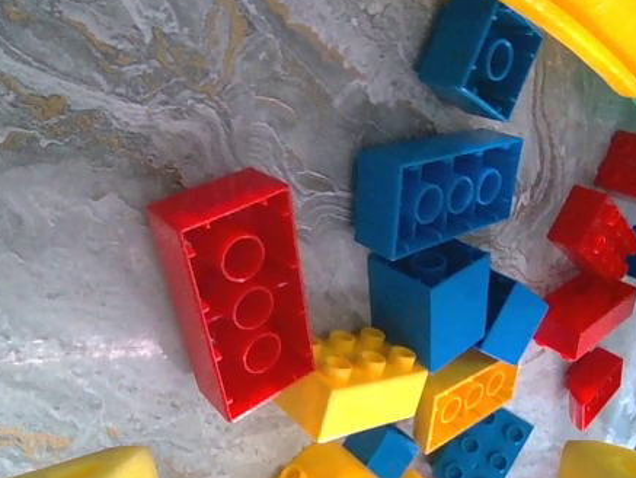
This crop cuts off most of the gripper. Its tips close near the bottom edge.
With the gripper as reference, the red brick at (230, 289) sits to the left.
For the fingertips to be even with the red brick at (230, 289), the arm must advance 6.4 cm.
